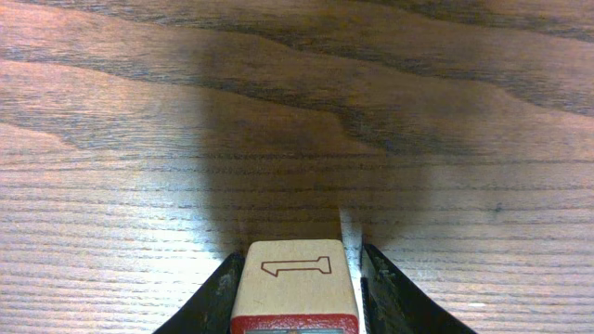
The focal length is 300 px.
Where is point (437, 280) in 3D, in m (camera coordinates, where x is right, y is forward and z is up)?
(0.047, 0.098, -0.038)

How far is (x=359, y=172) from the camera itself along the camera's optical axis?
3.43 inches

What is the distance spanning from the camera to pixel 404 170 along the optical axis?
0.284 ft

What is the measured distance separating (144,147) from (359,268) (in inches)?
2.96

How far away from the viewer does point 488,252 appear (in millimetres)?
94

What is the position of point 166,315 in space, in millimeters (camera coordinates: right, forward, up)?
(-45, 106, -53)

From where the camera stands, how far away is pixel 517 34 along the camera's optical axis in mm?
75

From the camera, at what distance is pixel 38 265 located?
101 millimetres

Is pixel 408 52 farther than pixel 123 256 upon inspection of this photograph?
No

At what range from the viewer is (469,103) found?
8.0 centimetres

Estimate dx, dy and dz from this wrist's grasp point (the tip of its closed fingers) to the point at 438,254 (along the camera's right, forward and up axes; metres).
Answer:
(0.046, 0.000, 0.006)

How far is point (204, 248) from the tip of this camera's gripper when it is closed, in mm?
30

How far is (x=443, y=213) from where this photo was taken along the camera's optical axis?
0.09m

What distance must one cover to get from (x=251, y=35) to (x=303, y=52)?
0.046 ft

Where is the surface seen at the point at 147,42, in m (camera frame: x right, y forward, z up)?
(-0.038, 0.077, 0.032)

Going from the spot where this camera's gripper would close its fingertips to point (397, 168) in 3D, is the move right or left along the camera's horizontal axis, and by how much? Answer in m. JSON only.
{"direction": "right", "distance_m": 0.030}

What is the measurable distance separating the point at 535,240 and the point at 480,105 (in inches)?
1.90

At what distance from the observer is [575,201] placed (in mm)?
88

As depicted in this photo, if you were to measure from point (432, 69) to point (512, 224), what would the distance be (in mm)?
55

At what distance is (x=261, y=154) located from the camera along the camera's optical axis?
86mm

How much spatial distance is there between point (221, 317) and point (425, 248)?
6.4 centimetres

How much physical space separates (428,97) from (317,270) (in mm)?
55
